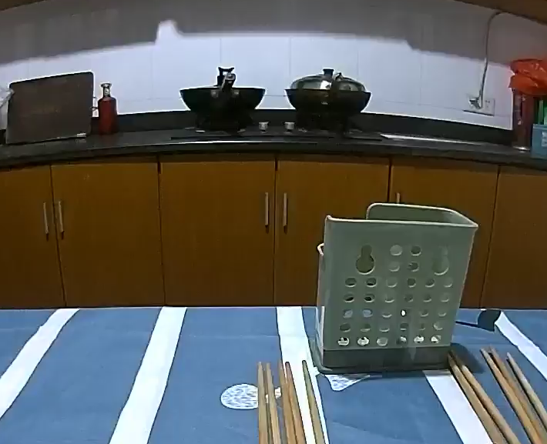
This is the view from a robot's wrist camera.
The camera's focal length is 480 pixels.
> Give me the depth of the spot at pixel (198, 293).
a) 164 centimeters
b) 27 centimeters
c) 90 centimeters
d) 50 centimeters
a
> Give me the depth of the spot at pixel (209, 260).
a) 81 centimeters
b) 161 centimeters
c) 320 centimeters
b
> Give me the depth of the spot at pixel (229, 335).
a) 48 centimeters
b) 75 centimeters
c) 118 centimeters
a
> Give me the depth of the spot at pixel (274, 440).
a) 31 centimeters
b) 65 centimeters
c) 15 centimeters
a
> Give me the depth of the spot at pixel (356, 339).
a) 41 centimeters
b) 23 centimeters
c) 7 centimeters
d) 13 centimeters
a
> Give me the depth of the spot at pixel (174, 335).
a) 48 centimeters
b) 27 centimeters
a
